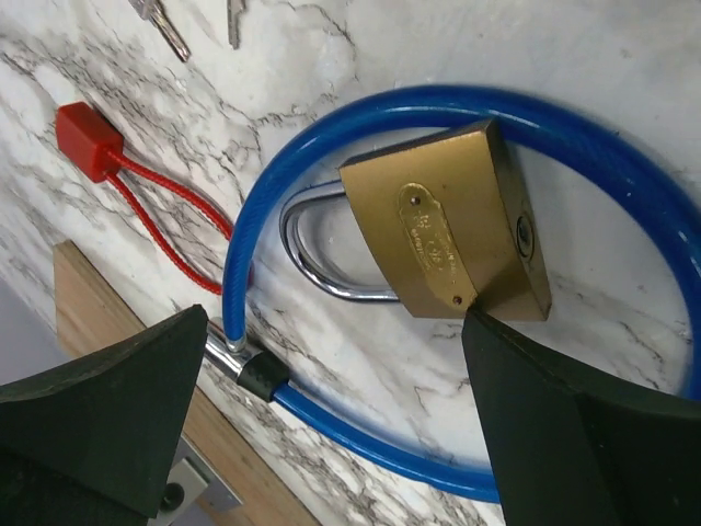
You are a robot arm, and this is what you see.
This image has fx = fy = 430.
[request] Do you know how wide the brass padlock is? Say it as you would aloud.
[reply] five centimetres
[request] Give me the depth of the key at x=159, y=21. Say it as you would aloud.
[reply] eighteen centimetres
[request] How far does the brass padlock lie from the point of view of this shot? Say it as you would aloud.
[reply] twelve centimetres
